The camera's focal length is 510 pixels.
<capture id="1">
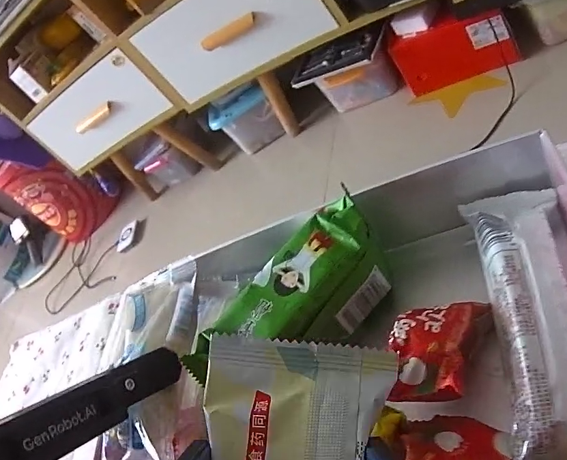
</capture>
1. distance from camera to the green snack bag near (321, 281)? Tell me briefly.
Maybe 22.0 centimeters.
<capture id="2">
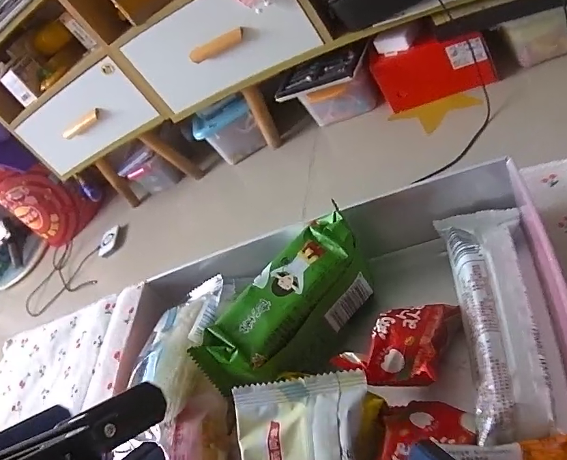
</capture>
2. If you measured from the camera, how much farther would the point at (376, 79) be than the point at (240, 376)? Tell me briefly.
The point at (376, 79) is farther by 70.0 centimeters.
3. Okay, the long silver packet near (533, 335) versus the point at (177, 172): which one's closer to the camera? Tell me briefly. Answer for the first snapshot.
the long silver packet near (533, 335)
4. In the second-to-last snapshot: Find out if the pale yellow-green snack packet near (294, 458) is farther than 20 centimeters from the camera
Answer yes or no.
no
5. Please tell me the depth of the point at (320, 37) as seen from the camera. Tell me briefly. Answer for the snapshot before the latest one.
Its depth is about 89.3 centimeters.
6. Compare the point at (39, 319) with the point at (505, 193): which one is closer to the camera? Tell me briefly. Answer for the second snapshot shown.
The point at (505, 193) is the nearer one.
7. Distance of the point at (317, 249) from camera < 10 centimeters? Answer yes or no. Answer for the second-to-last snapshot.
no
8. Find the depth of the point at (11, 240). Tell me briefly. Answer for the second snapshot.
Close to 155.4 centimeters.
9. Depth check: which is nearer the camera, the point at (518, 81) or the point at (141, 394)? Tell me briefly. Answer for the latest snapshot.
The closer one is the point at (141, 394).
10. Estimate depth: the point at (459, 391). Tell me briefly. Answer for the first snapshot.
Approximately 16.8 centimeters.
